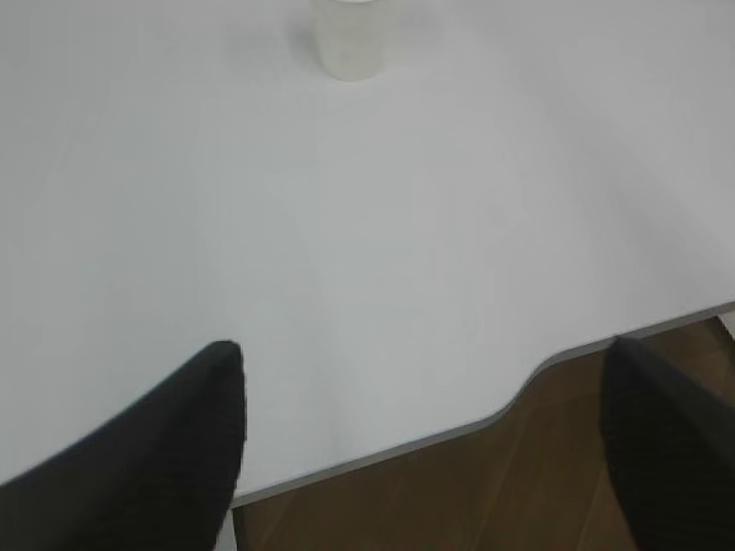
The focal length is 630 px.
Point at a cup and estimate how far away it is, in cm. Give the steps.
Position in the image: (349, 9)
Edges: (312, 10), (386, 10)
Span in the image = 386 - 312 = 74 px
Real span ≈ 5.7 cm
Depth = focal length × real span / span in the image = 630 × 5.7 / 74 = 48.5 cm
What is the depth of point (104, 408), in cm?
35.3
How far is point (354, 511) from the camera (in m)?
1.02
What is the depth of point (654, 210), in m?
0.46
